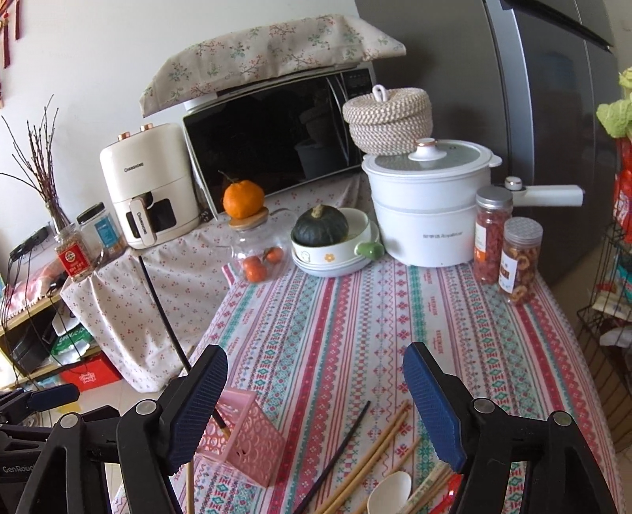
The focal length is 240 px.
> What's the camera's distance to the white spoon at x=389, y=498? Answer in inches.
Close to 8.2 in.
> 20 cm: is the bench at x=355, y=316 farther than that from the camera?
yes
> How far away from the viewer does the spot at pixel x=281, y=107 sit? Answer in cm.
I'd estimate 58.6 cm.
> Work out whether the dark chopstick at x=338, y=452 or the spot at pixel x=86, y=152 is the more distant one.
The spot at pixel x=86, y=152.
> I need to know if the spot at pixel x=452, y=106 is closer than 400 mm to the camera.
no
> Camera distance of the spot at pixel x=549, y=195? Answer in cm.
Around 40.6 cm.
